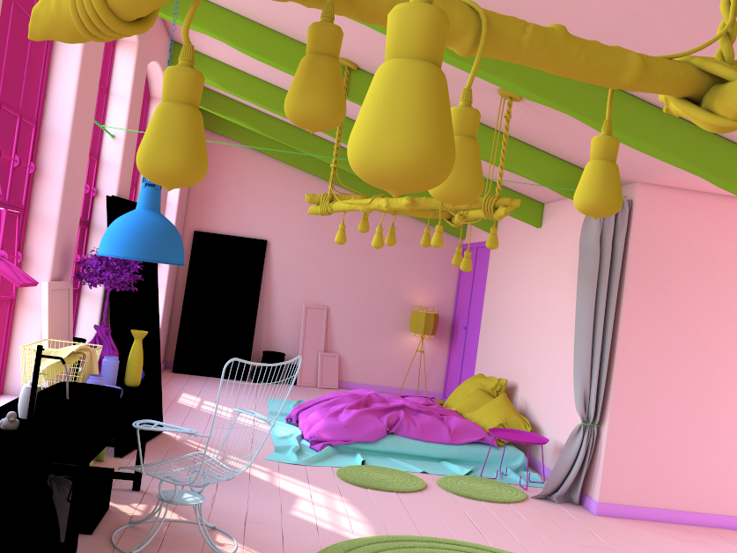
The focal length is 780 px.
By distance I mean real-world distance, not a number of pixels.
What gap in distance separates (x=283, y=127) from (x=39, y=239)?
230 inches

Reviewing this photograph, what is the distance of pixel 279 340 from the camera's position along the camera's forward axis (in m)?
12.5

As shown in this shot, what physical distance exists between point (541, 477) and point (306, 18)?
16.5ft

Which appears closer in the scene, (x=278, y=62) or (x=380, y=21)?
(x=380, y=21)

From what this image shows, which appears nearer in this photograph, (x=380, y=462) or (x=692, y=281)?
(x=692, y=281)

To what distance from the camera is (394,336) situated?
1270cm

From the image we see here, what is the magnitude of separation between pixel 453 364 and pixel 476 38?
1125cm

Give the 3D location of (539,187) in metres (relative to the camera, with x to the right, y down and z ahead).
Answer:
(1.85, -0.97, 8.47)

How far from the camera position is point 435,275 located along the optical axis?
12.8m

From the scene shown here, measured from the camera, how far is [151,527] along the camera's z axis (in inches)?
183

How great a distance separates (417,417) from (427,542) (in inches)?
121

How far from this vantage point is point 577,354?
6.95 meters

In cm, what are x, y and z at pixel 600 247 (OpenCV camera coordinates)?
(205, -25, 694)

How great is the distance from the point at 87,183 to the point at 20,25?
7.19 ft

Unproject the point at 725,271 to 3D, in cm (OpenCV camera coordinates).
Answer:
(317, -4, 697)

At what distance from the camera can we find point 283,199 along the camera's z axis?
12.5 metres

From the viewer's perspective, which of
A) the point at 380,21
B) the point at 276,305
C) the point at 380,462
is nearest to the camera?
the point at 380,21

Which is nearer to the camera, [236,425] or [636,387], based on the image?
[636,387]

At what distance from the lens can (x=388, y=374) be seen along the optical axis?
41.6 feet

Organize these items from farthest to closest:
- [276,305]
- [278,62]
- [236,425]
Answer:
[276,305], [236,425], [278,62]

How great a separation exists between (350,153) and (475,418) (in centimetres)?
829

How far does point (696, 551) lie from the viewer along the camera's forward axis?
20.2 feet

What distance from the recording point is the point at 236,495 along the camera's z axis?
598 centimetres
